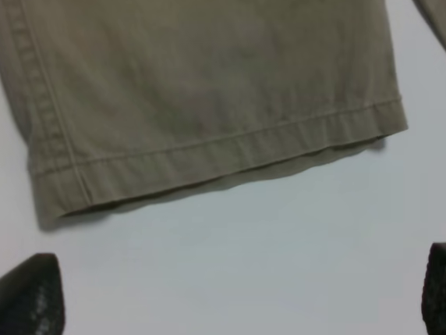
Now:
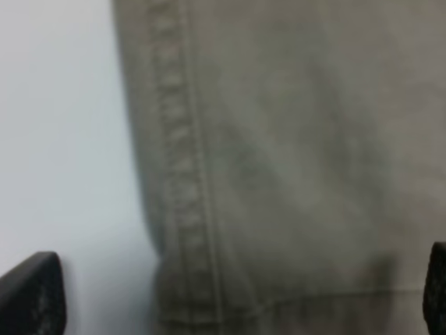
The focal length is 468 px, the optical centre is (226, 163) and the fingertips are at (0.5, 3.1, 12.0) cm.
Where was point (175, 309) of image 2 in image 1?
[45, 159]
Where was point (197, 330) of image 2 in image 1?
[61, 171]
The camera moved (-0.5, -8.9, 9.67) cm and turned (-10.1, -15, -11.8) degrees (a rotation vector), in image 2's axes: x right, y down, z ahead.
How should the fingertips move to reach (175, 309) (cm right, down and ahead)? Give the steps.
Same point in image 1: (45, 159)
Lens distortion: small
Corrected for the turn = (45, 159) rotated by (10.1, 15, 11.8) degrees = (185, 55)
Parallax in y = 55 - 309 = -254 px
Pixels from centre = 55 - 163 = -108 px
Depth = (focal length * move down - pixels from centre * move ahead) / parallax = (468 * (-8.9) - (-108) * 9.67) / (-254) = (-4165.2 - (-1044.36)) / (-254) = -3120.84 / (-254) = 12.3 cm
Right of the camera = (x - centre x) * depth / focal length = (175 - 226) * 12.3 / 468 = -1.3 cm
Down from the camera = (y - centre y) * depth / focal length = (309 - 163) * 12.3 / 468 = 3.8 cm
Offset = (right, down, depth) - fingertips = (-1.3, 3.8, 12.3) - (0.5, 3.1, 12.0) = (-1.8, 0.7, 0.3) cm
If I closed now, would that point be between the fingertips? yes
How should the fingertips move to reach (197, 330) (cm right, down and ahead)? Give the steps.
Same point in image 1: (61, 171)
Lens distortion: small
Corrected for the turn = (61, 171) rotated by (10.1, 15, 11.8) degrees = (198, 69)
Parallax in y = 69 - 330 = -261 px
Pixels from centre = 69 - 163 = -94 px
Depth = (focal length * move down - pixels from centre * move ahead) / parallax = (468 * (-8.9) - (-94) * 9.67) / (-261) = (-4165.2 - (-908.98)) / (-261) = -3256.22 / (-261) = 12.5 cm
Right of the camera = (x - centre x) * depth / focal length = (197 - 226) * 12.5 / 468 = -0.8 cm
Down from the camera = (y - centre y) * depth / focal length = (330 - 163) * 12.5 / 468 = 4.5 cm
Offset = (right, down, depth) - fingertips = (-0.8, 4.5, 12.5) - (0.5, 3.1, 12.0) = (-1.3, 1.4, 0.5) cm
If I closed now, would that point be between the fingertips? maybe
